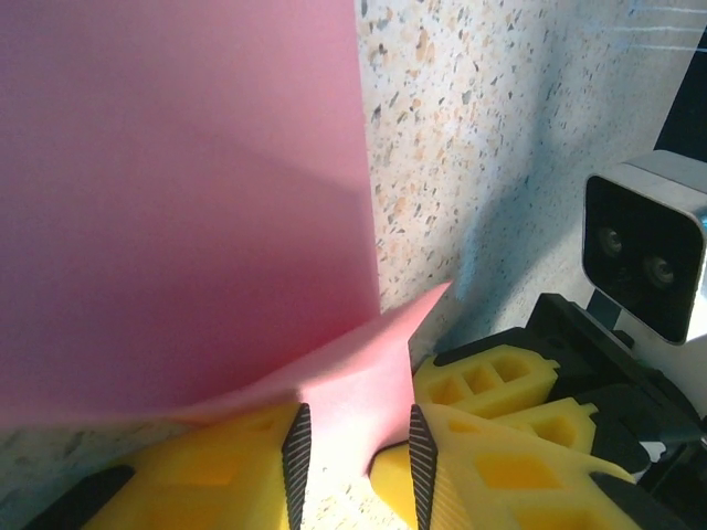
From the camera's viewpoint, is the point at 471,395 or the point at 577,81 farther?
the point at 577,81

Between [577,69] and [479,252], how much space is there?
0.081m

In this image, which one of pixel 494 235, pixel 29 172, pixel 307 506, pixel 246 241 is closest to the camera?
pixel 29 172

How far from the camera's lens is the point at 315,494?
12.6 centimetres

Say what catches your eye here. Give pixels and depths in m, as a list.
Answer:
- paper [178,198]: 0.057 m

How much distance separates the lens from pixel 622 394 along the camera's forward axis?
0.411 ft

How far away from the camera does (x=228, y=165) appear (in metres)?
0.061

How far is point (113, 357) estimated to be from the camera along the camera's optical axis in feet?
0.192

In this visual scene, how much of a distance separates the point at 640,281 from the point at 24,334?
14.4 cm

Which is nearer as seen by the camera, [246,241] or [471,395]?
[246,241]

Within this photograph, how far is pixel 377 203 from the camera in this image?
0.307 ft

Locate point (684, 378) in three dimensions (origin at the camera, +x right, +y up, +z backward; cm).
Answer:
(10.7, -3.7, -13.8)

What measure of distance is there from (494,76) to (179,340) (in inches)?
3.95

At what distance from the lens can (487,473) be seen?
69mm

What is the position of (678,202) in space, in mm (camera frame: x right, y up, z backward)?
(80, 15, -105)

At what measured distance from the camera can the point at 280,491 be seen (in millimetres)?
66

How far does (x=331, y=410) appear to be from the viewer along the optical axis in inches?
4.01
